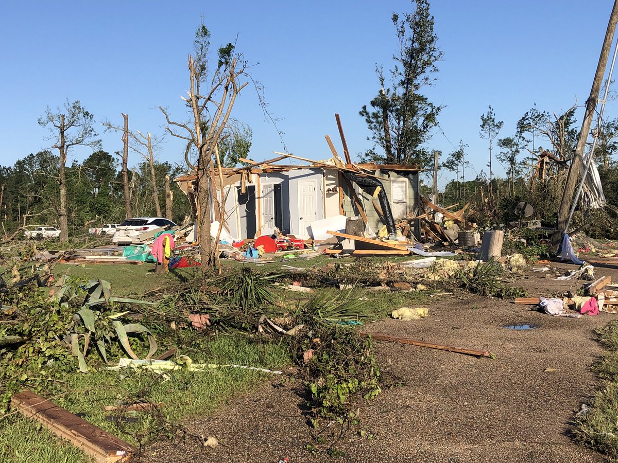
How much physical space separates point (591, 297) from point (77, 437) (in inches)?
277

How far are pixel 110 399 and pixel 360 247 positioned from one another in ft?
42.2

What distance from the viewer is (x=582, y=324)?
7.06 metres

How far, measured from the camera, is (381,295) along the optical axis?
920cm

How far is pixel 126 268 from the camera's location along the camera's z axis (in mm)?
14078

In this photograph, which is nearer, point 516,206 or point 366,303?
point 366,303

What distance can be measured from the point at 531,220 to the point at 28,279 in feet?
53.7

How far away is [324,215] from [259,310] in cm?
1339

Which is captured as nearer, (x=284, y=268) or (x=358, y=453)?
(x=358, y=453)

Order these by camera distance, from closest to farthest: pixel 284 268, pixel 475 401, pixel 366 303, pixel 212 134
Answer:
1. pixel 475 401
2. pixel 366 303
3. pixel 212 134
4. pixel 284 268

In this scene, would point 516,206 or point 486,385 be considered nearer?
point 486,385

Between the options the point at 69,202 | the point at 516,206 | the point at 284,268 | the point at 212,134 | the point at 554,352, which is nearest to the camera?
the point at 554,352

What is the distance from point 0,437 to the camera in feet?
11.9

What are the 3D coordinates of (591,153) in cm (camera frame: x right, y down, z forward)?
(760, -210, 1473)

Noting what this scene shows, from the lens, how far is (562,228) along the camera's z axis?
15367mm

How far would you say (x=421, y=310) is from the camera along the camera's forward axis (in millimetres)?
7578

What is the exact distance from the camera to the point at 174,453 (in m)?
3.51

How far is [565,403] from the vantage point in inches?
168

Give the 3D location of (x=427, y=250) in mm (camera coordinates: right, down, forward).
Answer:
(3797, 604, 17594)

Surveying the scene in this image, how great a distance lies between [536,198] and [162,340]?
1851cm

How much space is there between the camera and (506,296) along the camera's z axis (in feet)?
29.5

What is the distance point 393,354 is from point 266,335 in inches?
55.1

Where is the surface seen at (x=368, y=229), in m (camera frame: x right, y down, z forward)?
(2.17, -0.07, 19.80)
